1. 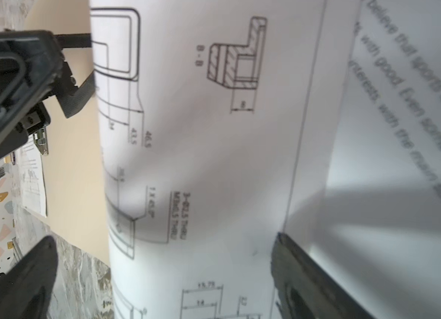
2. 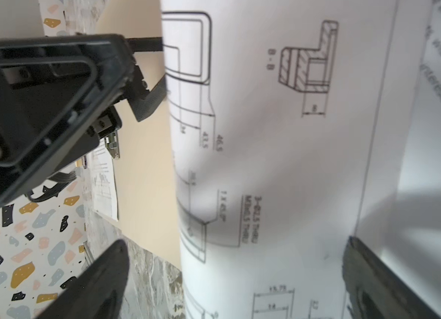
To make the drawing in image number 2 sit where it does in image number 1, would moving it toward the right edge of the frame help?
no
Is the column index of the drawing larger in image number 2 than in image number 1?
yes
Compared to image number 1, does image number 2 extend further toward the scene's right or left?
left
